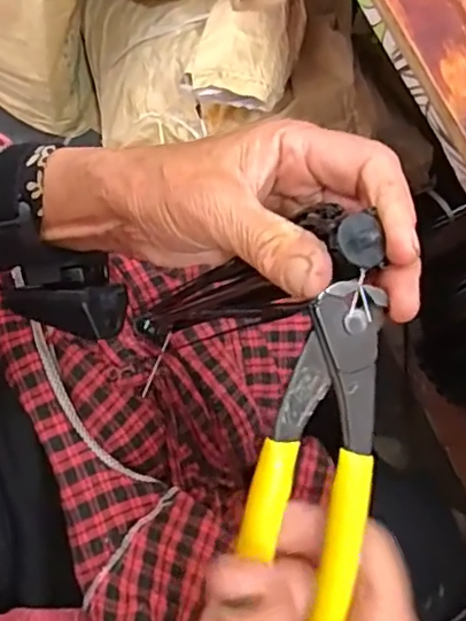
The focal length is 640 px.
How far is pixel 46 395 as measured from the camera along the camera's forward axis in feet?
1.520

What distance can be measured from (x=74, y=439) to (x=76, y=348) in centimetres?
6.6

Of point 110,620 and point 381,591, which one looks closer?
point 381,591

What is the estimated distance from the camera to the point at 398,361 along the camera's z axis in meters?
1.105

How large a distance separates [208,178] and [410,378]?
0.916 m

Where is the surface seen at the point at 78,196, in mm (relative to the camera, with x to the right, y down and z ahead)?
(-73, -54, 292)

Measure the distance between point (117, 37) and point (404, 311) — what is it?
88.3 cm

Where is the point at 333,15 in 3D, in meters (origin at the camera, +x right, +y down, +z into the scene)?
(0.127, -0.374, 0.771)

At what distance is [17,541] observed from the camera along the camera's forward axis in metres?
0.439

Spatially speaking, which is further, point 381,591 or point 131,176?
point 131,176

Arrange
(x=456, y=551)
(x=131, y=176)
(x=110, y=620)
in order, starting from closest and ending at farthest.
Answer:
(x=131, y=176) < (x=110, y=620) < (x=456, y=551)

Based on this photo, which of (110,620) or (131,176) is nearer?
(131,176)

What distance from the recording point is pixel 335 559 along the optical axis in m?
0.245

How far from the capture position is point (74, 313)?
0.338m

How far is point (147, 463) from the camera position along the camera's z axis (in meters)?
0.501

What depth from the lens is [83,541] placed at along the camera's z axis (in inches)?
17.61

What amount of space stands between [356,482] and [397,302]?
0.066 metres

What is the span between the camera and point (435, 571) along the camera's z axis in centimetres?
105.9

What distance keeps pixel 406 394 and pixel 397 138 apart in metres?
0.424

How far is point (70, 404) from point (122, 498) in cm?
7.5

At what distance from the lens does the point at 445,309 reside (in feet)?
3.740

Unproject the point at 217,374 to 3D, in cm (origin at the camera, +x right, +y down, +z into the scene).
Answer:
(-1.4, 4.8, 52.8)

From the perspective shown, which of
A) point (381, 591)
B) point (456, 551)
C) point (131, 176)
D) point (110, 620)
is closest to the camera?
point (381, 591)
